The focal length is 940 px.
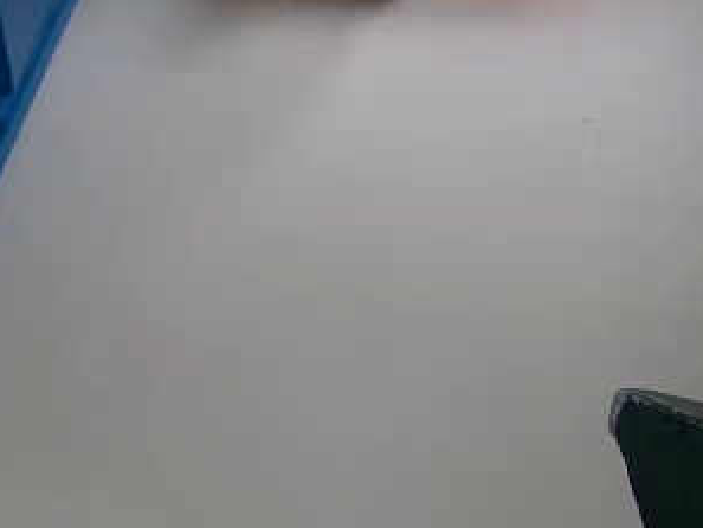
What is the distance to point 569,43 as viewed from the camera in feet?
0.804

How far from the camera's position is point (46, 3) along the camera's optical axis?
22.6cm

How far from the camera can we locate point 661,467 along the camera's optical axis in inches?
3.82

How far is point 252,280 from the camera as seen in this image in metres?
0.181

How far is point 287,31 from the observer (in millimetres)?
240

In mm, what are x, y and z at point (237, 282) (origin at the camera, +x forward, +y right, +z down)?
(180, -22, 4)

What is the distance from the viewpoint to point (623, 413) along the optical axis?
10.4 centimetres

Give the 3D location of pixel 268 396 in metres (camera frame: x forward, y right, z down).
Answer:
(0.162, -0.014, 0.023)

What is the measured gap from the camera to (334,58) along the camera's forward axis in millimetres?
234

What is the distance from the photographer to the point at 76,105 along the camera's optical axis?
21.4cm

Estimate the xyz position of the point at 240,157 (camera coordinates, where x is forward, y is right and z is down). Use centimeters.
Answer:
(20.6, -2.4, -2.3)

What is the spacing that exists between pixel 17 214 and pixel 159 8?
0.264 ft

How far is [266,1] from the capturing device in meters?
0.249
